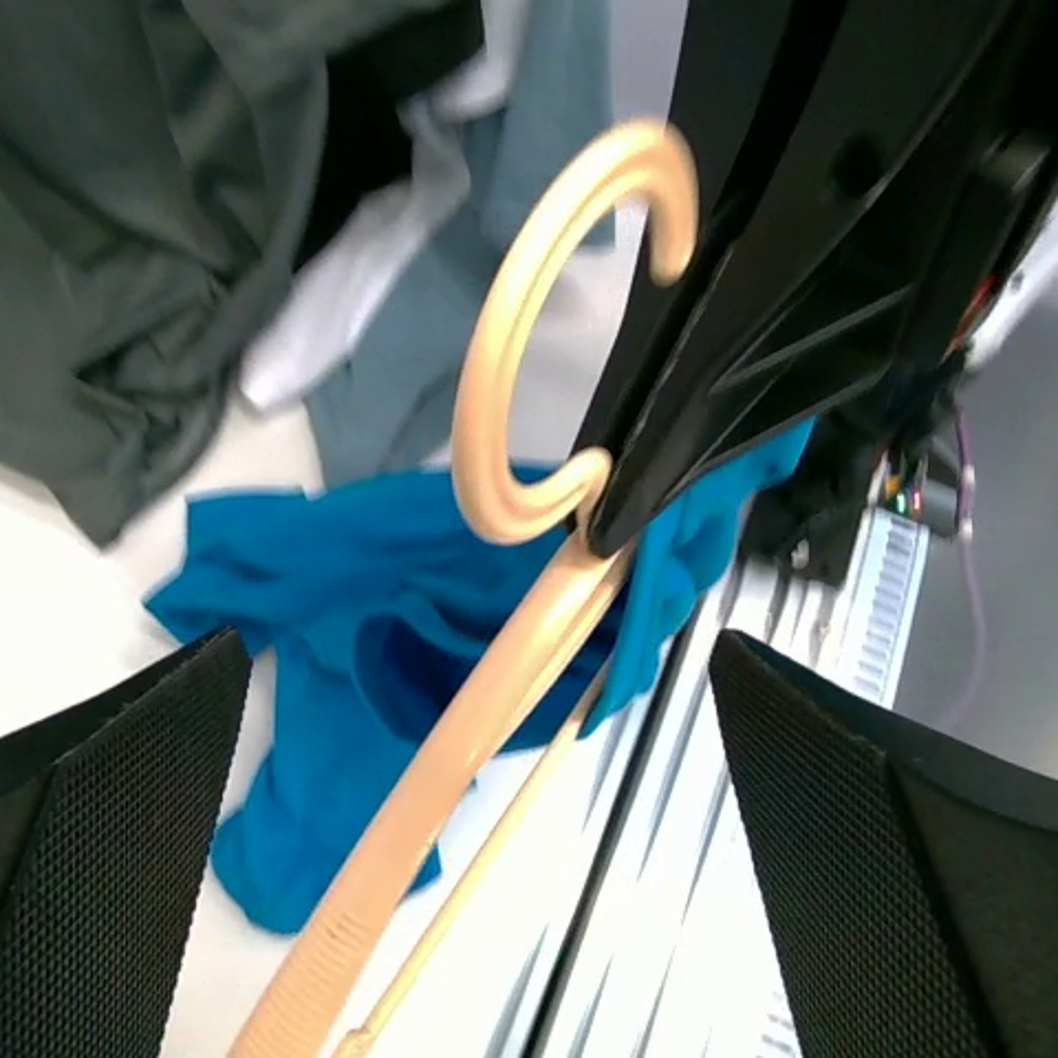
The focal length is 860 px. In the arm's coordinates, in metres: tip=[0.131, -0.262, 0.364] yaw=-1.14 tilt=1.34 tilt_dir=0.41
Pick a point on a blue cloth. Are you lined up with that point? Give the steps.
Blue cloth: pixel (366, 583)
Where the gripper would land if lowered straight down: (471, 684)
Gap right in the picture ≈ -0.040 m
Gap up in the picture ≈ 0.134 m
Picture right, in the arm's axes = (cos(yaw), sin(yaw)) = (cos(-1.14), sin(-1.14)) = (0.418, -0.909)
Picture up, in the arm's axes = (-sin(yaw), cos(yaw)) = (0.909, 0.418)
Move = gap right × picture right + gap up × picture up = -0.040 × (0.418, -0.909) + 0.134 × (0.909, 0.418) = (0.105, 0.092) m
Goal = tip + move = (0.131, -0.262) + (0.105, 0.092) = (0.236, -0.170) m
Length of the move = √(0.105² + 0.092²) = 0.140 m
Lined up (within 0.02 m)? 0.140 ≥ 0.02, so no
